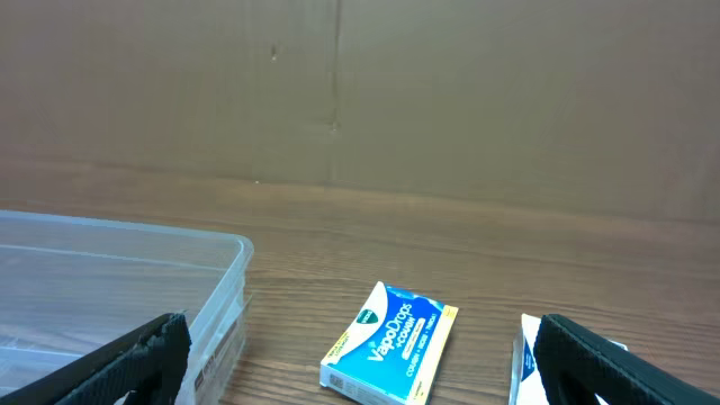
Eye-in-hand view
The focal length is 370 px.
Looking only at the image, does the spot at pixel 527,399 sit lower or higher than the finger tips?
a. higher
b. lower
b.
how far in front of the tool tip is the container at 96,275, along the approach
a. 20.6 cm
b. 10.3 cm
a.
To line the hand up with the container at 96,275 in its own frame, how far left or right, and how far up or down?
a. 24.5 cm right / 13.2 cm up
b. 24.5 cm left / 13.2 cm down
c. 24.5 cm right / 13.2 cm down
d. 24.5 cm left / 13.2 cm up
b.
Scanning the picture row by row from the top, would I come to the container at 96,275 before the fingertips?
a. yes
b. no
a.
